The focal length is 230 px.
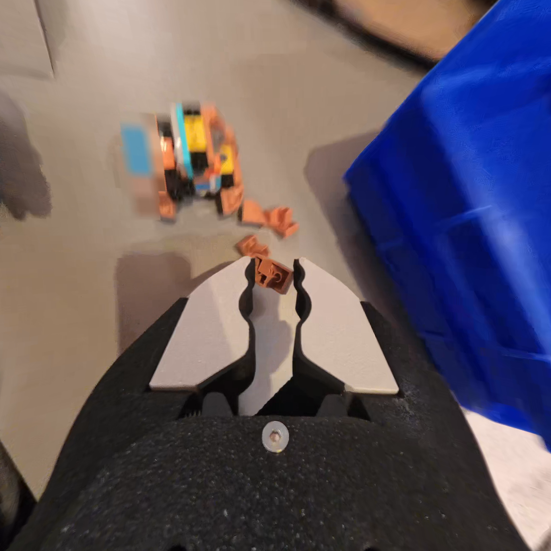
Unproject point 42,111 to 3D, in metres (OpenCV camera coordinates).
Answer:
(-0.161, -0.113, 0.160)

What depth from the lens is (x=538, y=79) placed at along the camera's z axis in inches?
6.59

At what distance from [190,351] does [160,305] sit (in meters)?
0.106

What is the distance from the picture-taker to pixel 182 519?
3.9cm

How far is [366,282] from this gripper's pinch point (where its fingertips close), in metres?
0.102

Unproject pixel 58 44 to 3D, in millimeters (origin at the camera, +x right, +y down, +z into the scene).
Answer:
(-156, -167, 167)

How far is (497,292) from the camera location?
0.115 metres

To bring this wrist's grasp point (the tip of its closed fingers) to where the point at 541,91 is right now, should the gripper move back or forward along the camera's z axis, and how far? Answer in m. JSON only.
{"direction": "forward", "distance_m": 0.062}

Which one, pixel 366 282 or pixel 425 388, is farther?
pixel 366 282

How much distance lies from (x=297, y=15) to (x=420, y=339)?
12.74 inches

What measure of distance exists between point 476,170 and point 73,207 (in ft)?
0.775

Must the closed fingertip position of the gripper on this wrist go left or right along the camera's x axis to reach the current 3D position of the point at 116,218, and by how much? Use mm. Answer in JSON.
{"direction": "left", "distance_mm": 112}

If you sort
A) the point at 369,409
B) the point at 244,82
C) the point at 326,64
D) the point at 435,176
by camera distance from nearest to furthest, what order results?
the point at 369,409 < the point at 435,176 < the point at 244,82 < the point at 326,64

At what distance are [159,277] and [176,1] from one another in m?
0.229

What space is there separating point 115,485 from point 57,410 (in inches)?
6.01

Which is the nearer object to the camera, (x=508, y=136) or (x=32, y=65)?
(x=32, y=65)

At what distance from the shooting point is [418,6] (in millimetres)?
249

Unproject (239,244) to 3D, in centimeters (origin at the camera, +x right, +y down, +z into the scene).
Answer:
(-2.7, -2.3, 17.5)

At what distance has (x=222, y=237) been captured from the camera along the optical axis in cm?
17.9

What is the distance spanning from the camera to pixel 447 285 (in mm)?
141

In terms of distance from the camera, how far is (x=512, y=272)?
0.107m

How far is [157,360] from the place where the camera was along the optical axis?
0.227 ft

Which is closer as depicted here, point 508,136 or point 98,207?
point 98,207

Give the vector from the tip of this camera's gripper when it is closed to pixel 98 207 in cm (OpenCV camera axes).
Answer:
(-12.4, -3.9, 1.7)

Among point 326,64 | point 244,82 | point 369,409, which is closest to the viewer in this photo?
point 369,409

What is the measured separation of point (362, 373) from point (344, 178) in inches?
6.10

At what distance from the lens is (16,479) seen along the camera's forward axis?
8.00 inches
